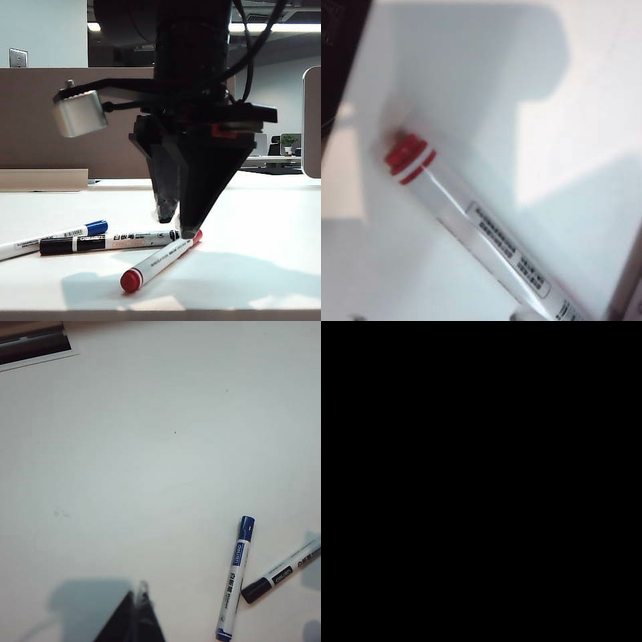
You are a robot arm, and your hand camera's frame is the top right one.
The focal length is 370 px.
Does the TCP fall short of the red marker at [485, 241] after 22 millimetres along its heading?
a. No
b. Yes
b
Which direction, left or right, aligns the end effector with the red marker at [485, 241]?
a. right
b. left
a
